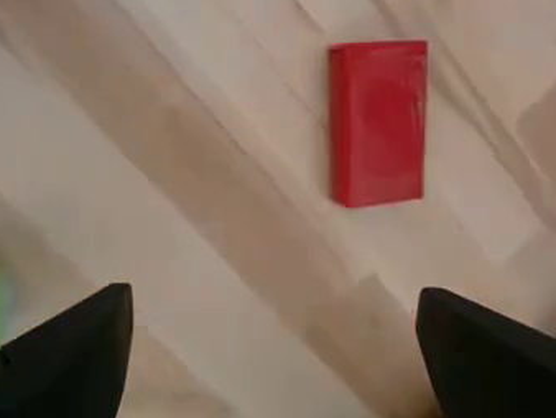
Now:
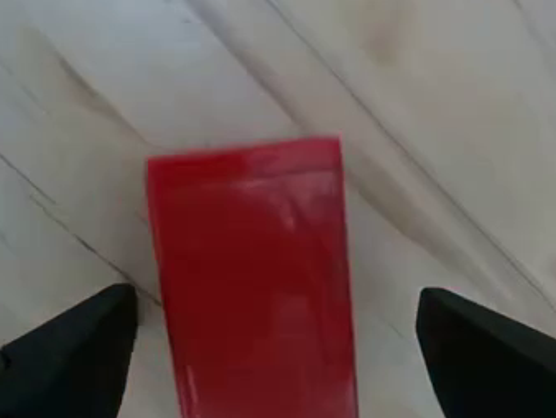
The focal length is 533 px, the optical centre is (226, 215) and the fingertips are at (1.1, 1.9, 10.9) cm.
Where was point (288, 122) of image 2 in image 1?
[390, 30]
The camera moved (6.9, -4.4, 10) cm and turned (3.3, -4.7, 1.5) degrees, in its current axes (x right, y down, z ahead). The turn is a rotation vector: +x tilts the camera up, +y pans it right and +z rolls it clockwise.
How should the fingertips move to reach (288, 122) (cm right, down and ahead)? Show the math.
Same point in image 1: (390, 30)
Lens distortion: small
Corrected for the turn = (390, 30) rotated by (-3.3, 4.7, -1.5) degrees = (431, 54)
Disparity in x = 431 − 288 = 143 px
Pixels from centre = 431 − 226 = 205 px
Depth = (focal length × move right − pixels from centre × move ahead) ÷ disparity = (533 × 6.9 − 205 × 10) ÷ 143 = (3677.7 − 2050) ÷ 143 = 1627.7 ÷ 143 = 11.4 cm
Right of the camera = (x − centre x) × depth ÷ focal length = (288 − 226) × 11.4 ÷ 533 = 1.3 cm
Down from the camera = (y − centre y) × depth ÷ focal length = (122 − 215) × 11.4 ÷ 533 = -2.0 cm
From the fingertips = (right, down, depth) − fingertips = (1.3, -2.0, 11.4) − (1.1, 1.9, 10.9) = (0.2, -3.9, 0.5) cm
Would closing now pinch that exact spot? no
